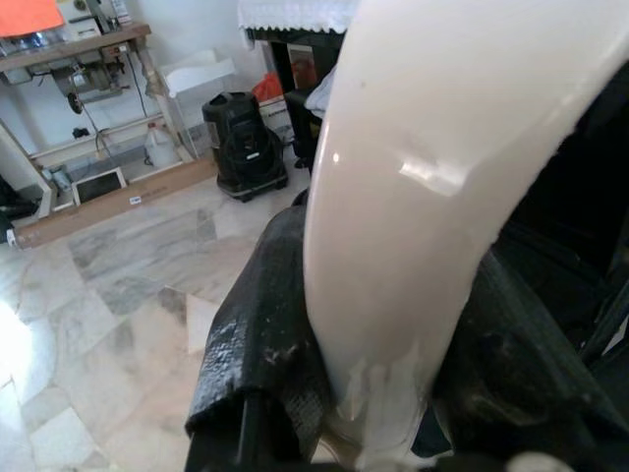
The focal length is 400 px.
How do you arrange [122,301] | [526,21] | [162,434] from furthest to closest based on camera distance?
[122,301] → [162,434] → [526,21]

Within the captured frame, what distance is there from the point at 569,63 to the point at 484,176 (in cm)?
2.2

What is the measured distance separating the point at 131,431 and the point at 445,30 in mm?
1144

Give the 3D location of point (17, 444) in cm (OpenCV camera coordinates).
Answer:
(-75.7, 54.3, 102.7)

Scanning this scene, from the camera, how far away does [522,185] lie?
7.8 cm

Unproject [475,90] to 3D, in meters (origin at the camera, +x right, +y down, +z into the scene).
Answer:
(0.028, -0.024, 0.069)

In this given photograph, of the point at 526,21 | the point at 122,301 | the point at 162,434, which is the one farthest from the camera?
the point at 122,301

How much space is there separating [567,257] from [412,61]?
953 mm

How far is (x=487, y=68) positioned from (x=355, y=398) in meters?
0.060

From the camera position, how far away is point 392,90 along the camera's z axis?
74 mm

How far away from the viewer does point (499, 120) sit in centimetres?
7.1

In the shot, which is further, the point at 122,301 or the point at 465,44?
the point at 122,301

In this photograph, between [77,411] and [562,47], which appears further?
[77,411]

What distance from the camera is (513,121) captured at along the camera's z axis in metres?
0.071

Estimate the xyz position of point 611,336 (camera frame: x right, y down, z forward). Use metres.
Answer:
(0.395, 0.138, 0.528)

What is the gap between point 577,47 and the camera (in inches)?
2.55

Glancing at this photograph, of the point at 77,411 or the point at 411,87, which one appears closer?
the point at 411,87

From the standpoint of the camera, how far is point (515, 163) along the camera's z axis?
0.245ft

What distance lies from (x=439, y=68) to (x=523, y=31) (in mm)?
14

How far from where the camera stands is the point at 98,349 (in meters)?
1.216

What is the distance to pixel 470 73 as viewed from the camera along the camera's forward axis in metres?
0.068

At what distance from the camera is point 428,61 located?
0.070 m
